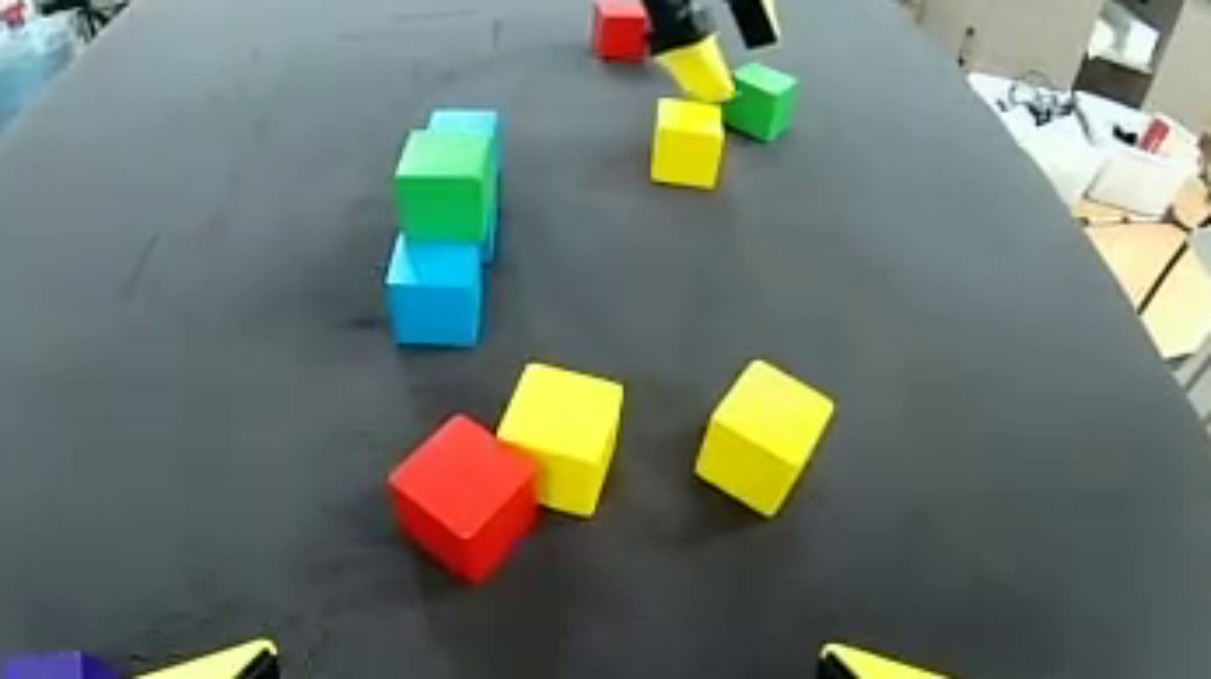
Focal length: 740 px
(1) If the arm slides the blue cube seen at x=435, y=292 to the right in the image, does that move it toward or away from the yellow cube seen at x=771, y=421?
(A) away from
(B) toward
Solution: B
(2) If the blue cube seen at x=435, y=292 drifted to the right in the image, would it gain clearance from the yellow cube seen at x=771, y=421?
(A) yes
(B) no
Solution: B
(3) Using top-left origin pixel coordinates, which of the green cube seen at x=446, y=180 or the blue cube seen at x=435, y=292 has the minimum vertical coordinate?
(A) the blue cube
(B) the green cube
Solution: B
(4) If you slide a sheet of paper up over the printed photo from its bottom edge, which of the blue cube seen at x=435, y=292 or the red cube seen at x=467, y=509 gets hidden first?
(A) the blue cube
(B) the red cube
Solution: B
